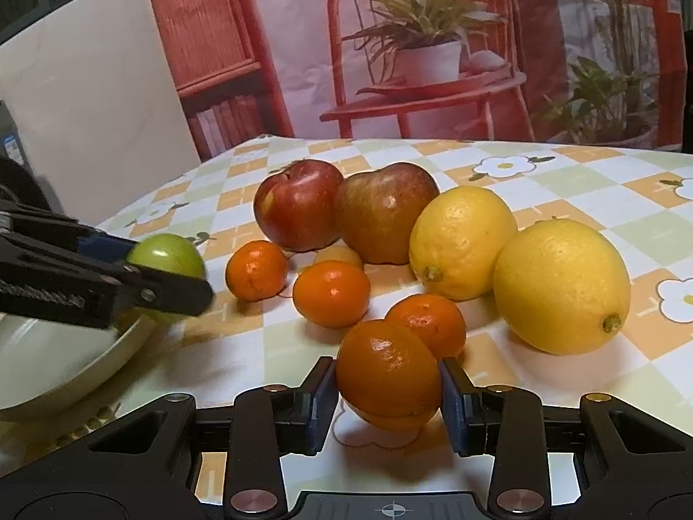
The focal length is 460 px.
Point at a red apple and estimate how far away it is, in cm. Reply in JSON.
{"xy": [295, 198], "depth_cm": 28.5}
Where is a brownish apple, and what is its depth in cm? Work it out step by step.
Position in the image: (377, 206)
Endpoints: (360, 255), (401, 162)
Span in the image = √((401 - 360)² + (255 - 162)²) = 102 px
True span ≈ 6.0 cm
Depth = focal length · true span / span in the image = 460 · 6.0 / 102 = 27.1 cm
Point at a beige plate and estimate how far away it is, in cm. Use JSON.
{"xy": [30, 370], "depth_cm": 25.0}
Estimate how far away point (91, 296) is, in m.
0.137
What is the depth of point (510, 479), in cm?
6.4
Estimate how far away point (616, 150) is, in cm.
38.2
